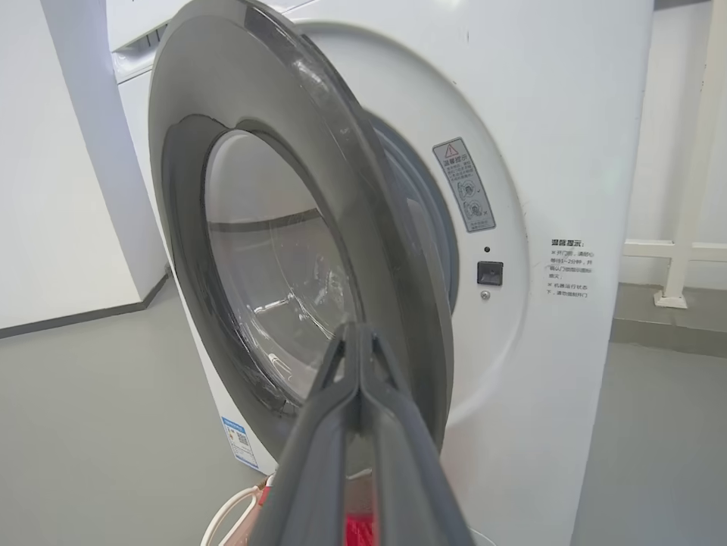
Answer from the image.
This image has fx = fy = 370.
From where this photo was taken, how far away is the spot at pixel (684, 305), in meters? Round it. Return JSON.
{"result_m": 0.87}
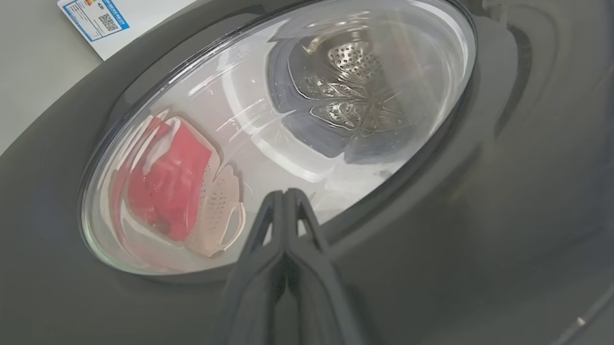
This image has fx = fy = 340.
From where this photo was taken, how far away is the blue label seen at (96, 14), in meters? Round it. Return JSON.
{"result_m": 0.50}
